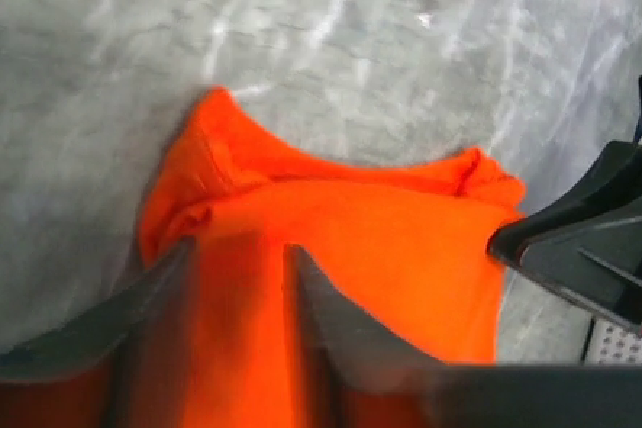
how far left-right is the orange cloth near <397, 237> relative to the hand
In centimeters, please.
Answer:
Right 6.2 cm
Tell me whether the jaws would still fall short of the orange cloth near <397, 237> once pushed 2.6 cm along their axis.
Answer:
Yep
